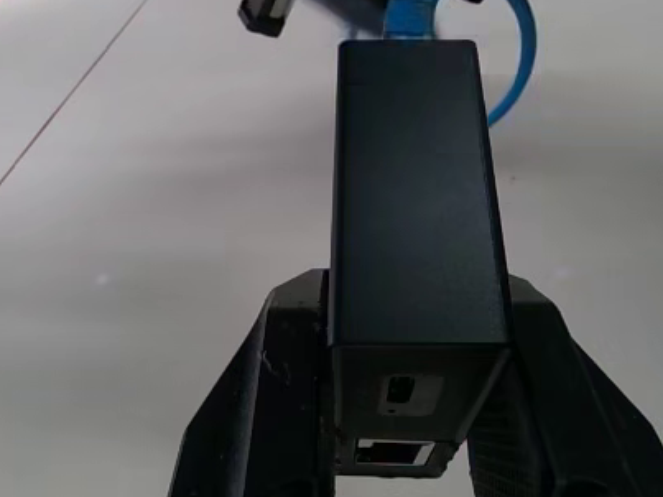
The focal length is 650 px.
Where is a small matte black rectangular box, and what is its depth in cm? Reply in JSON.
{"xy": [420, 298], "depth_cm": 6.7}
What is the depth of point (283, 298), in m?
0.083
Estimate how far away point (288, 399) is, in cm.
6.6
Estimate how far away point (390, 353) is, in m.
0.066
